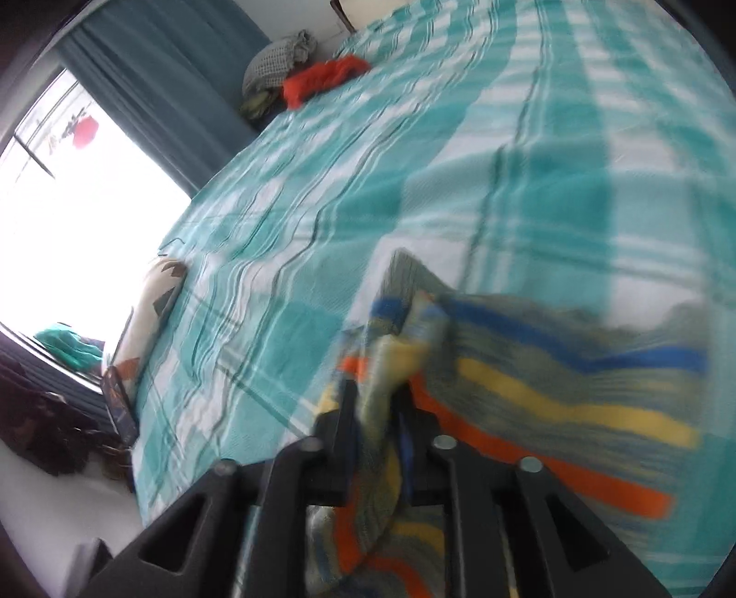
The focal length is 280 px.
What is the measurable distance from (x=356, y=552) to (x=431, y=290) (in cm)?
15.0

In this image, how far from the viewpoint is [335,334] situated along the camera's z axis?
0.201 m

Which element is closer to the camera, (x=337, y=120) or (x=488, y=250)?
(x=488, y=250)

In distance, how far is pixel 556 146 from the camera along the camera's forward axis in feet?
0.542

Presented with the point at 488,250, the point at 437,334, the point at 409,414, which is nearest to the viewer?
the point at 409,414

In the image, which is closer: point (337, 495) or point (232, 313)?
point (337, 495)

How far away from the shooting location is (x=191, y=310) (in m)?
0.366

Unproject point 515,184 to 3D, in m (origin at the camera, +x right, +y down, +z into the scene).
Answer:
(0.102, -0.093, 0.167)

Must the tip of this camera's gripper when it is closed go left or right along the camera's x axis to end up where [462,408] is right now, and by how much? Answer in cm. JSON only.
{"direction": "right", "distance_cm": 3.9}

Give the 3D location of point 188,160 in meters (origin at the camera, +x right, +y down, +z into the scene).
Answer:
(-1.119, -0.936, 1.261)

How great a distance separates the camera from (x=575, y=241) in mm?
133

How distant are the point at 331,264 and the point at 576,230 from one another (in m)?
0.187

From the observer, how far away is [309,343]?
0.690 feet

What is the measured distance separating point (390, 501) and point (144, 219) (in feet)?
6.890

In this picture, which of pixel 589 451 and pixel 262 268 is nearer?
pixel 589 451

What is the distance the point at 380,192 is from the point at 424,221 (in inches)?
2.67

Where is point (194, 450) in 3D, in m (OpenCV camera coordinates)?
(-0.190, 0.145, 0.234)

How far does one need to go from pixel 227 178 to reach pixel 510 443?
1004 millimetres

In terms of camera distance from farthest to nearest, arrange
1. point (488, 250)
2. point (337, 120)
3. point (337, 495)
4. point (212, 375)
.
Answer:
point (337, 120) → point (212, 375) → point (488, 250) → point (337, 495)

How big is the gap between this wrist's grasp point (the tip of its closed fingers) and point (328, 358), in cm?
7.4

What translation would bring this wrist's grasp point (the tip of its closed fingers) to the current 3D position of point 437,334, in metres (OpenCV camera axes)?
(0.031, -0.027, 0.009)

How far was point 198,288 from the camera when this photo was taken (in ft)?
1.240

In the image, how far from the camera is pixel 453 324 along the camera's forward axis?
0.140m

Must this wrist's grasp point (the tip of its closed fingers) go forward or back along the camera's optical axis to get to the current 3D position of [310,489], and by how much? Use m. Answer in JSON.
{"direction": "back", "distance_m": 0.066}

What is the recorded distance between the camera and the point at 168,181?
1342 mm

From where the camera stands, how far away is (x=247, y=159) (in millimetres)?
785

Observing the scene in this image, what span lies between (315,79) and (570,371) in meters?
1.145
